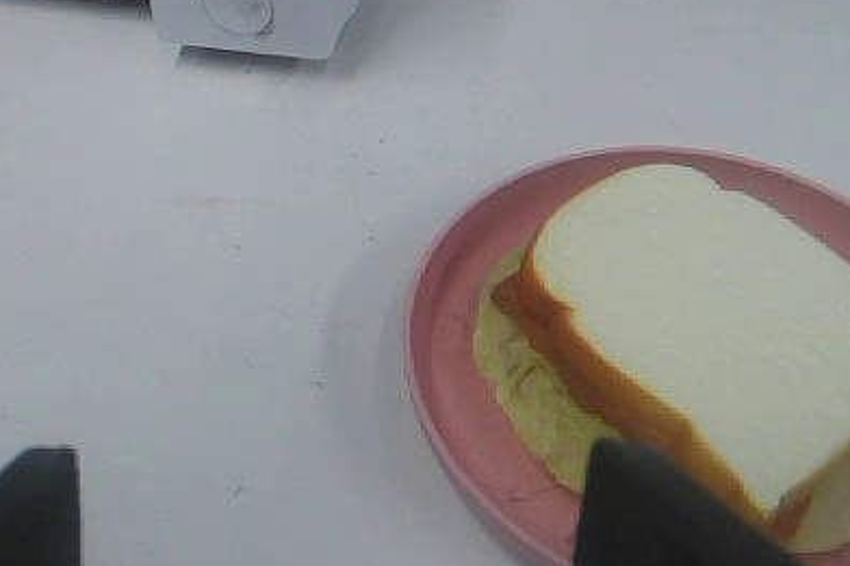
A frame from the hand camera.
- approach-axis distance from the fingertips to the sandwich at (729, 326) (millimetres): 236
- lateral correction for the pink plate at (469, 391) (millimetres): right by 59
- the pink plate at (469, 391) forward offset from the gripper tips along the tool axis (millimetres): 260
- the sandwich at (729, 326) lateral displacement from the jaws (millimetres): right by 143
